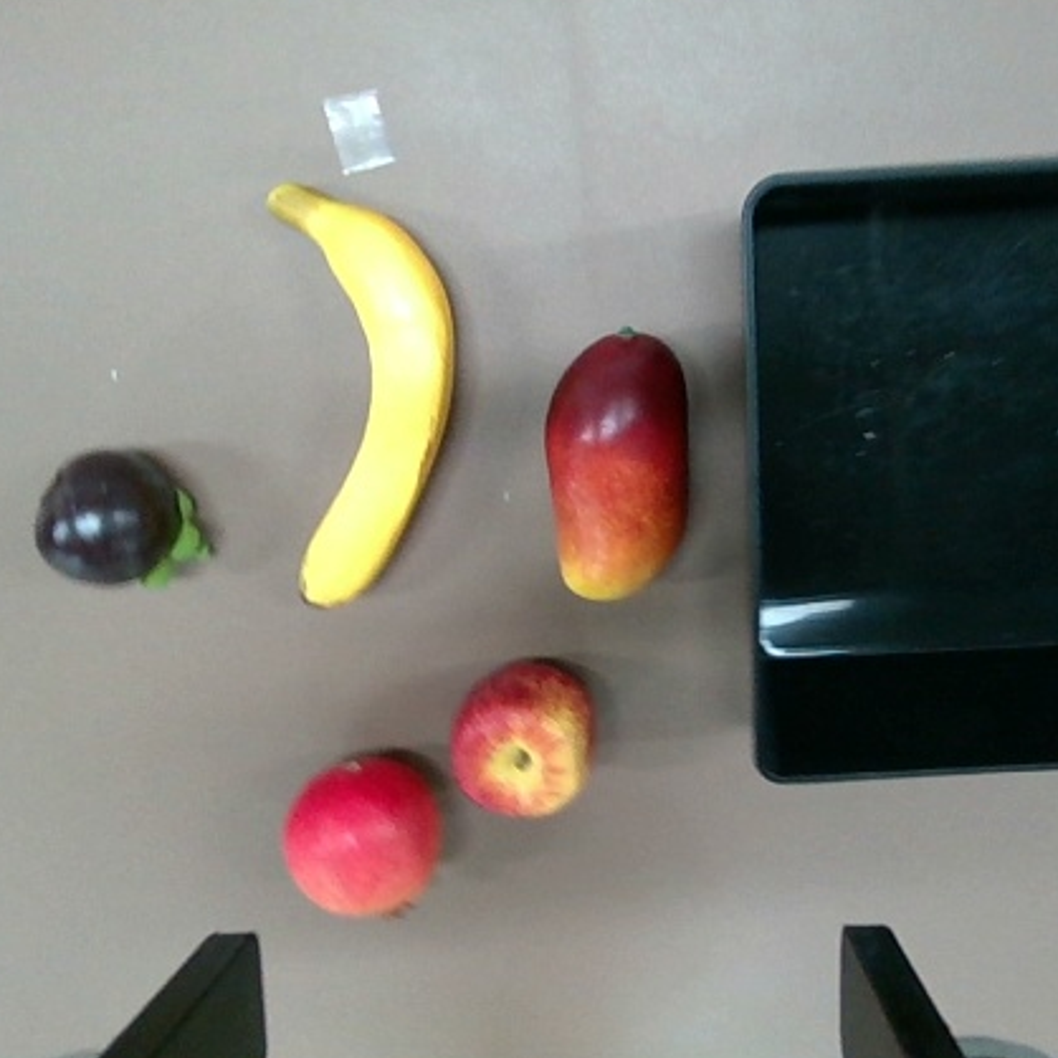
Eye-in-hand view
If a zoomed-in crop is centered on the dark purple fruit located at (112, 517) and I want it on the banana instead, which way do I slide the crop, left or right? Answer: right
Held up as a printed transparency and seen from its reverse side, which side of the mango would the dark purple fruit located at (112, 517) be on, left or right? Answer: right
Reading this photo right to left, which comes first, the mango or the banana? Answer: the mango
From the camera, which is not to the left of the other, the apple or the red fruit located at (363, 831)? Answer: the apple
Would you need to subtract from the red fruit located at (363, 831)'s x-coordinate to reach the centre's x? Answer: no
